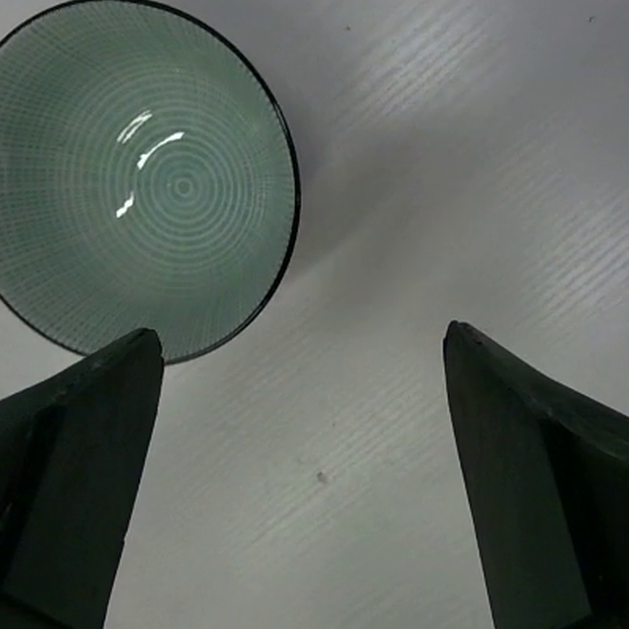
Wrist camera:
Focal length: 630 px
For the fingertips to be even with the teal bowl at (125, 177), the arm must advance 0.092 metres.
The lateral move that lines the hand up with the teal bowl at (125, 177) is 0.069 metres to the left.
